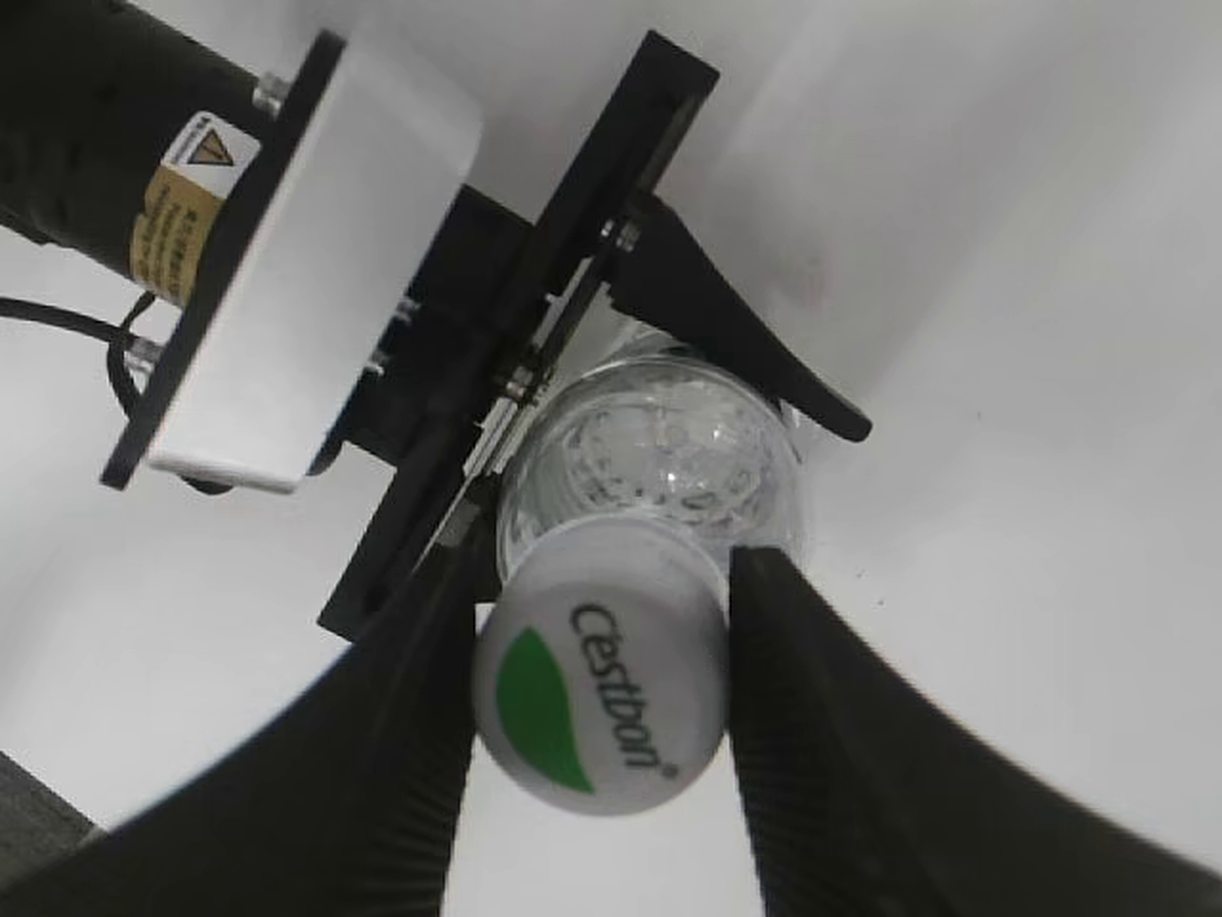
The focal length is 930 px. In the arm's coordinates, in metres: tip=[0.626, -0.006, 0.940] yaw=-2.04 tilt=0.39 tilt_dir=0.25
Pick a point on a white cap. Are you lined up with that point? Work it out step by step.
White cap: at (602, 692)
Going straight down, the gripper lands at: (607, 620)
Gap right in the image ≈ 0.012 m
Gap up in the image ≈ 0.010 m, ignoring height (the point only appears below the landing spot because of the viewpoint)
Image right, in the arm's axes = (cos(yaw), sin(yaw)) = (cos(-2.04), sin(-2.04)) = (-0.452, -0.892)
Image up, in the arm's axes = (-sin(yaw), cos(yaw)) = (0.892, -0.452)
Move = gap right × image right + gap up × image up = 0.012 × (-0.452, -0.892) + 0.010 × (0.892, -0.452) = (0.003, -0.015) m
New position = tip + move = (0.626, -0.006) + (0.003, -0.015) = (0.629, -0.021) m
Distance to move = √(0.003² + (-0.015)²) = 0.015 m
Lined up (within 0.02 m)? 0.015 < 0.02, so yes
